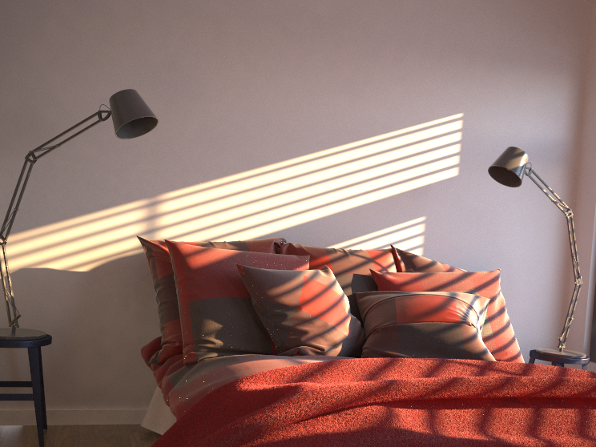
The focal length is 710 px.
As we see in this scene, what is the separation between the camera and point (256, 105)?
391 centimetres

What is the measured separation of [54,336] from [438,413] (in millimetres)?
2275

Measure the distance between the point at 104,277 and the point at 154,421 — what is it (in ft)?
2.54

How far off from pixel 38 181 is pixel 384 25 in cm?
208

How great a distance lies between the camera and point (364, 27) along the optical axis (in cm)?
409

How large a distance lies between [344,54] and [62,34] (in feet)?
4.89

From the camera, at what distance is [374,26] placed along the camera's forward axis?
13.5ft

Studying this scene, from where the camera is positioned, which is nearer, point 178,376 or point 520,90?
point 178,376

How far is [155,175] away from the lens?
148 inches

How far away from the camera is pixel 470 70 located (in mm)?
4288

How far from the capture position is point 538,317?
4.43 m

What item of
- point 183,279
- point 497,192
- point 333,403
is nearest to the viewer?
point 333,403

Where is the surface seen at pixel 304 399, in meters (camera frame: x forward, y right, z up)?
(1.88, 0.02, -0.47)

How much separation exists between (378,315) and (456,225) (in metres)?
1.25

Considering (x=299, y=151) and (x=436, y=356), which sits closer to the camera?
(x=436, y=356)

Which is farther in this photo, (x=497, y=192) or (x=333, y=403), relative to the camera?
(x=497, y=192)

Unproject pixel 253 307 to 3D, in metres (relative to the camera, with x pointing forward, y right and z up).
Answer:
(3.16, -0.20, -0.37)

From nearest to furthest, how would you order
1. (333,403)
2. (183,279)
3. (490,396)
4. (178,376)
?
(333,403), (490,396), (178,376), (183,279)

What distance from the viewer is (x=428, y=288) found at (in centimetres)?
355

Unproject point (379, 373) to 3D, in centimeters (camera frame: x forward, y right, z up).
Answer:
(229, 27, -49)

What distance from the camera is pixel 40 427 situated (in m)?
3.16

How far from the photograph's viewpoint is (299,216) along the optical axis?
3.97 metres

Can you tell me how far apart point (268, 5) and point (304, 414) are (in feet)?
8.79
